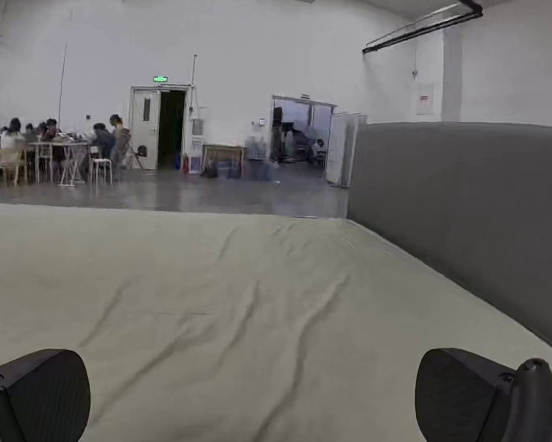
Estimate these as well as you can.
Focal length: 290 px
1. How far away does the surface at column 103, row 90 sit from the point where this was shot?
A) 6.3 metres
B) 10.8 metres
A
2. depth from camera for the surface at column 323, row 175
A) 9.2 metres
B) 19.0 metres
A
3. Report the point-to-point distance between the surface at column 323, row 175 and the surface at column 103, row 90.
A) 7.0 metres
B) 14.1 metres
A
